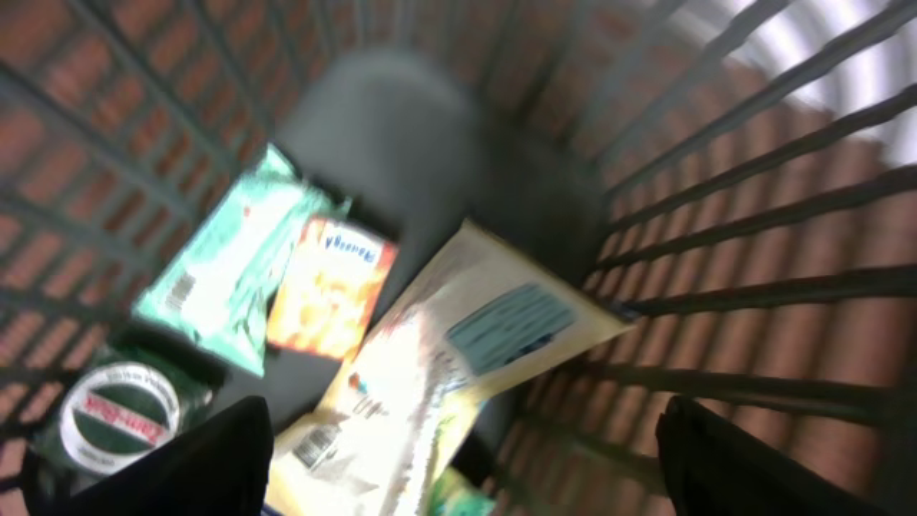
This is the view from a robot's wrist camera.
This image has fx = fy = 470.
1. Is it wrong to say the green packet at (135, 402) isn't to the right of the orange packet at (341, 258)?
no
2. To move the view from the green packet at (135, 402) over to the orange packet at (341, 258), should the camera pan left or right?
right
